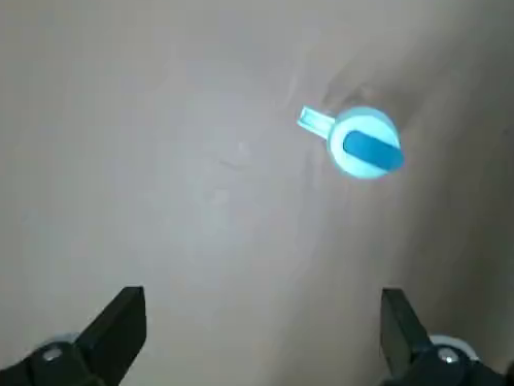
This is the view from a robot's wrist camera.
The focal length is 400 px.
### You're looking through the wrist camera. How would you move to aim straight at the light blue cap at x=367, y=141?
Right 7.4 cm, up 4.6 cm.

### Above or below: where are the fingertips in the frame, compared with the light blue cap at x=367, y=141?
Below.

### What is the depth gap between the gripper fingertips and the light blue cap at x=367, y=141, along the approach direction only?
19.6 cm.

